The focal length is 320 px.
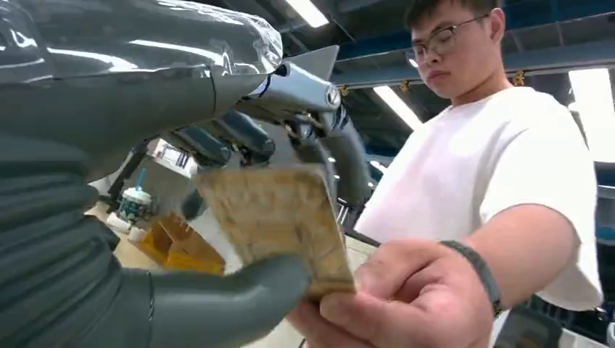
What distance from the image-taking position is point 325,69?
46.7cm
